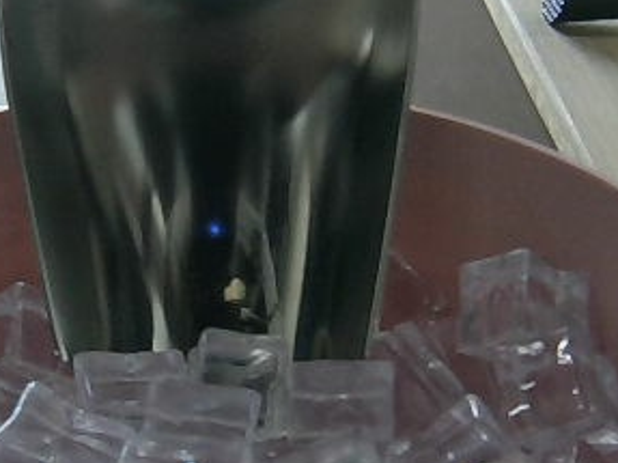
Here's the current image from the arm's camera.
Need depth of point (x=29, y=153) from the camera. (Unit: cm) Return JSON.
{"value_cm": 23.6}
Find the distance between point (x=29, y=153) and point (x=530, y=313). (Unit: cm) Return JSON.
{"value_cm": 12.6}
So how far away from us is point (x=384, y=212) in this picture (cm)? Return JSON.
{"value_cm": 24.7}
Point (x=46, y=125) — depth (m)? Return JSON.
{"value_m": 0.234}
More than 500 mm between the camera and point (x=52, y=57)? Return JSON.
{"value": false}
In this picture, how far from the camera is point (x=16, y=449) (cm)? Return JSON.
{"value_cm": 18.6}
